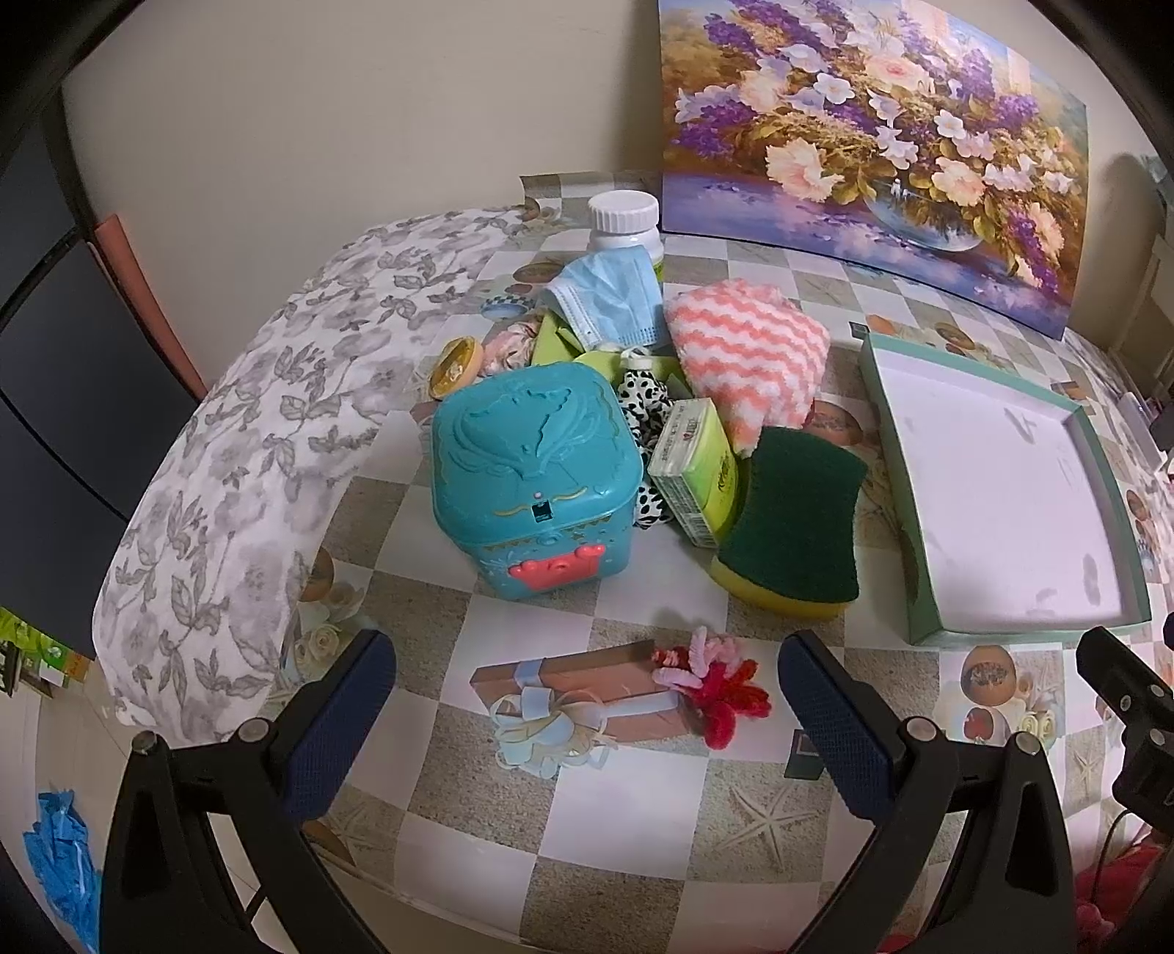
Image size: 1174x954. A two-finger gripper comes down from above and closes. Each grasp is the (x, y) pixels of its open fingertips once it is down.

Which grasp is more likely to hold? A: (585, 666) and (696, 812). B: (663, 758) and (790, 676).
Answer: B

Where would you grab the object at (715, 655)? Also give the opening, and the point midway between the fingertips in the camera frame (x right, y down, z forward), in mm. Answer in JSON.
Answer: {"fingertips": [[665, 616], [770, 752]], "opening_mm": 84, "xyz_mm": [61, 83, 189]}

